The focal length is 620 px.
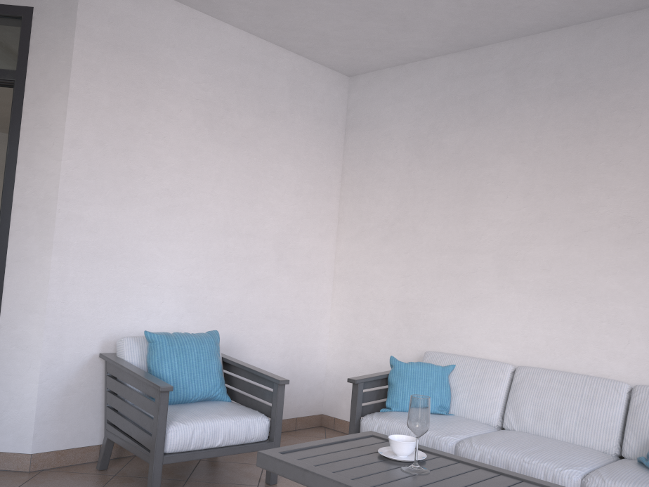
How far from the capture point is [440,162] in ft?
14.8

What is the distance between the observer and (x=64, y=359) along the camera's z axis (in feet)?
11.7

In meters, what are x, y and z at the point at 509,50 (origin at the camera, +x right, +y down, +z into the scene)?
(1.25, -1.30, 4.21)

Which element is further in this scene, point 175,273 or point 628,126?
point 175,273

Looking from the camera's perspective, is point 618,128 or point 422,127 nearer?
point 618,128

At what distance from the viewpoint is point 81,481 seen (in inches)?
132

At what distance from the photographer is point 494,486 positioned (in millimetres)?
2275

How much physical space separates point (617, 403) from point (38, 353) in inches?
124

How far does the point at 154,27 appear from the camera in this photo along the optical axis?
3.95 m

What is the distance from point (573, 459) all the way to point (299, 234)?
2.58 meters

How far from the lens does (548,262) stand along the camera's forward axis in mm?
3863

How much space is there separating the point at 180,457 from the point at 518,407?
75.1 inches

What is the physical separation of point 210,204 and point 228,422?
61.1 inches

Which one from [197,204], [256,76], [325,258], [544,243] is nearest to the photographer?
[544,243]

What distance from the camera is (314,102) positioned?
4.95m

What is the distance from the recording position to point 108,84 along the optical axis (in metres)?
3.74

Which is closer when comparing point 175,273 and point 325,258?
point 175,273

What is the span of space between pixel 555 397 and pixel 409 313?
1319 mm

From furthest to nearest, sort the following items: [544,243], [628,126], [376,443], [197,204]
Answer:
[197,204] → [544,243] → [628,126] → [376,443]

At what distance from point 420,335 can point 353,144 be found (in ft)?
5.50

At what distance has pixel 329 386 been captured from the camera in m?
5.04

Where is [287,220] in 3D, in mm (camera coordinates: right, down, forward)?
(-281, -177, 4765)

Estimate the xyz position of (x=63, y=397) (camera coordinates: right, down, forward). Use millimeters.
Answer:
(-1486, 877, 3563)
